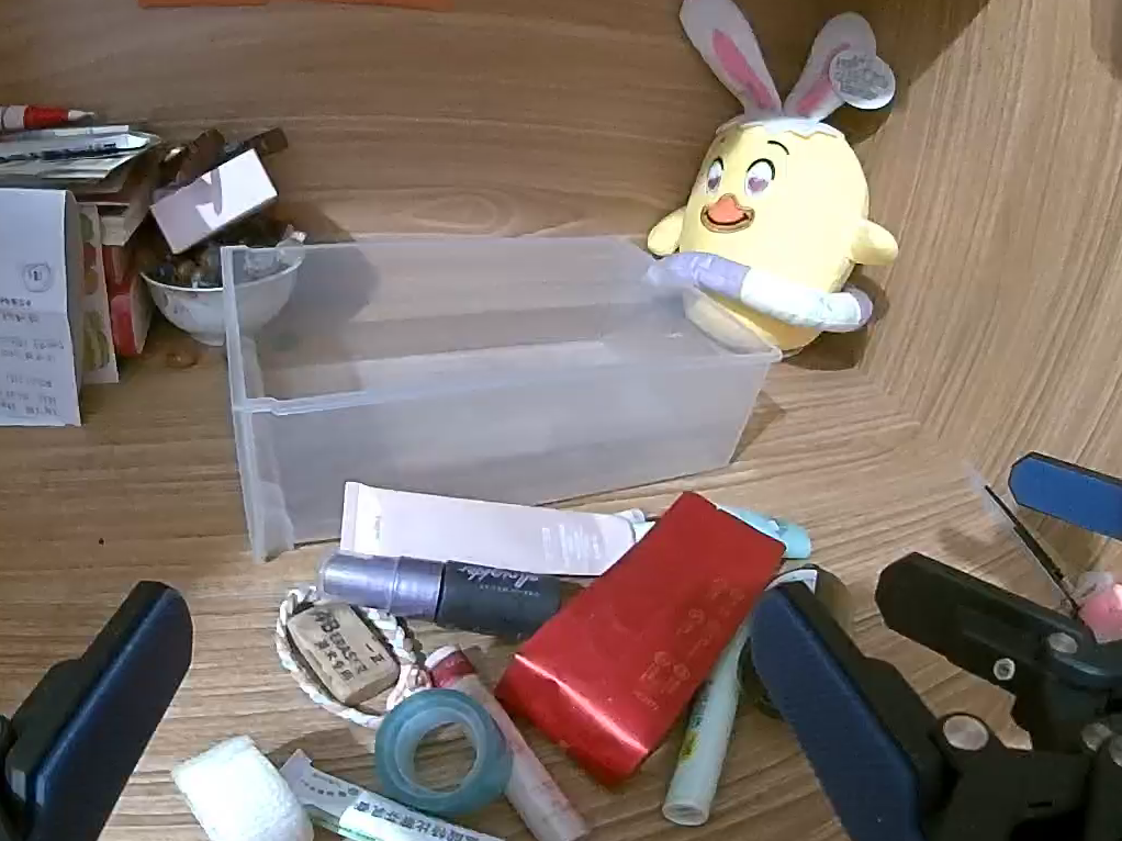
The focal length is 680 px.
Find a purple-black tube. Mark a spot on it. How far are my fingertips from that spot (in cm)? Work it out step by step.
Where the fingertips would meet: pixel (471, 575), depth ~ 13.1 cm
Purple-black tube: pixel (440, 593), depth ~ 23.0 cm
Ahead = object depth - fingertip depth = 23.0 - 13.1 = 9.9 cm
Right of the fingertips ~ -1.1 cm
Down from the fingertips ~ 3.3 cm
Total distance = sqrt(ahead**2 + right**2 + down**2) = sqrt(9.9**2 + (-1.1)**2 + 3.3**2) = 10.5 cm
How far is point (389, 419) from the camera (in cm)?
24.9
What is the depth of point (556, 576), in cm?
26.3
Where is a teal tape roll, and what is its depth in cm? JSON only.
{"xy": [440, 752], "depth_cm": 19.9}
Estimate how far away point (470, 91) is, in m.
0.440
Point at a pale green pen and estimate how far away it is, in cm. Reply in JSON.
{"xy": [704, 730], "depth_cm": 19.6}
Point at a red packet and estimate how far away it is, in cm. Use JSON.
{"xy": [638, 637], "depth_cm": 21.4}
